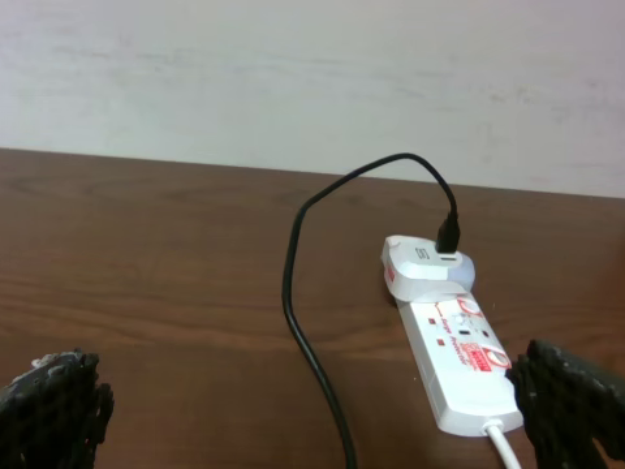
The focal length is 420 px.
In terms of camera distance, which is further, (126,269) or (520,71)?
(520,71)

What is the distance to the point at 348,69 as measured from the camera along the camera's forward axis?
552 millimetres

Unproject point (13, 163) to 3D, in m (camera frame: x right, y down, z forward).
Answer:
(-0.399, -0.095, 0.544)

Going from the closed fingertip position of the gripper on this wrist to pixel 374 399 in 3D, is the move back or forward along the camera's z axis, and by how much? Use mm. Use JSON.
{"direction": "forward", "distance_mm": 195}

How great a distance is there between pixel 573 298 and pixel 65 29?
2.138 ft

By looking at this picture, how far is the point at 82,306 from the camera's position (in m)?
0.336

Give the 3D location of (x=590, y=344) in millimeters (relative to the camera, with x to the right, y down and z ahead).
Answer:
(233, 92, 360)

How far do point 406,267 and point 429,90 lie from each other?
329 mm

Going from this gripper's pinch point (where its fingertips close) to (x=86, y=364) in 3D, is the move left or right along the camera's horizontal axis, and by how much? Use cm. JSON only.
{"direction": "left", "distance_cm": 4.6}

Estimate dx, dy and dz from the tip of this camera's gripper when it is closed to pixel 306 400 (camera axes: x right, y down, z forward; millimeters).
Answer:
(0, 77, 189)

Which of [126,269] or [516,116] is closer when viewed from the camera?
[126,269]

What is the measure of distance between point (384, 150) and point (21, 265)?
0.462 metres

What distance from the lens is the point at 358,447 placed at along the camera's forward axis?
0.258 m

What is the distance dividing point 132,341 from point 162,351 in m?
0.025

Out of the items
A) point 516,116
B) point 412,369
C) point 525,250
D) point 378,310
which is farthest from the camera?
point 516,116

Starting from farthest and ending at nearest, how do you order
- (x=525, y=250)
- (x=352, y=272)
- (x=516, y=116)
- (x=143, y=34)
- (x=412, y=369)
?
(x=516, y=116)
(x=143, y=34)
(x=525, y=250)
(x=352, y=272)
(x=412, y=369)

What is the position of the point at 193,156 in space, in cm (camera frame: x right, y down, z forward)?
(-17.2, -11.1, 60.2)

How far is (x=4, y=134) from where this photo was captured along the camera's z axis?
57.3 cm

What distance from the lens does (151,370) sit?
291 mm

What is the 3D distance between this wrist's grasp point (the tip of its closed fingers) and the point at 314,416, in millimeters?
197

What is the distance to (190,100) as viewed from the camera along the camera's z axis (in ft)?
1.845

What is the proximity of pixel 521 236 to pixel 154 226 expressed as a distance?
0.426m

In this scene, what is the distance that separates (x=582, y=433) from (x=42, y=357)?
1.065 feet

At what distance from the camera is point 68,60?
1.734 ft

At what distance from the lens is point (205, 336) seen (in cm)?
32.2

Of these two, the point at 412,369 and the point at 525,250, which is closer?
the point at 412,369

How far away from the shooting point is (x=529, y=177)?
2.102 ft
